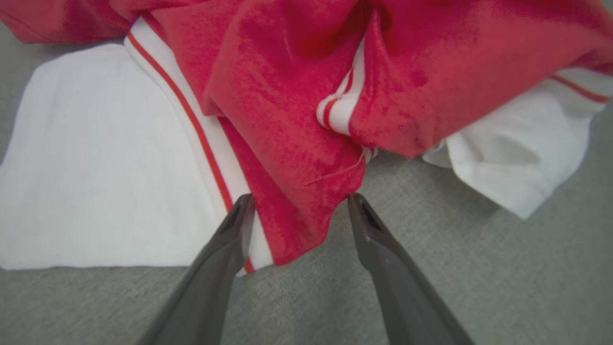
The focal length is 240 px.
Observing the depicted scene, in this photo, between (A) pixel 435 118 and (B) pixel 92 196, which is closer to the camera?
(A) pixel 435 118

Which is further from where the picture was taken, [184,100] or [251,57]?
[184,100]

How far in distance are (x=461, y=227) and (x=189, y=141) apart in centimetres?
13.6

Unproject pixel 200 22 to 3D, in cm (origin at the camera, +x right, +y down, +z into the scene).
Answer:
(-4.8, -6.6, 10.5)

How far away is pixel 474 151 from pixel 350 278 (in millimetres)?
72

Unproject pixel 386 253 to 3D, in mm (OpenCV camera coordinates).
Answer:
(24, 26, 71)

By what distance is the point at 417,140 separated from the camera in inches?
3.38

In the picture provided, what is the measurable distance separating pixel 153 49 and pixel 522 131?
0.598 ft

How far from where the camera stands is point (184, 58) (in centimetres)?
10.5

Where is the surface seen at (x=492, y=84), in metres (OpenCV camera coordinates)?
(0.063, -0.029, 0.078)

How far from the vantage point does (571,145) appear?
86 mm

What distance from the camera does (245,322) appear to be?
0.294ft

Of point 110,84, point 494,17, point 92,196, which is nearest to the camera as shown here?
point 494,17

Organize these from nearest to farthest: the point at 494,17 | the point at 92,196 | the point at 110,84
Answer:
the point at 494,17 < the point at 92,196 < the point at 110,84

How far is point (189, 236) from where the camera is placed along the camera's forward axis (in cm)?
9.8

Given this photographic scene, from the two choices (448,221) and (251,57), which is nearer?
(251,57)

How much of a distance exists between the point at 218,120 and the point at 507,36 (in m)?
0.119

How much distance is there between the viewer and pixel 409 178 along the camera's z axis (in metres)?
0.115

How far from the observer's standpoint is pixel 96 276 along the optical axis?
9.1cm

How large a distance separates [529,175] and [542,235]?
0.191ft

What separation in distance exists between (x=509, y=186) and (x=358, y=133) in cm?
5.9

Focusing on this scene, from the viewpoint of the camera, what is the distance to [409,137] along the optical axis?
0.277 ft

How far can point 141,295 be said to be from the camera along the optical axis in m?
0.090
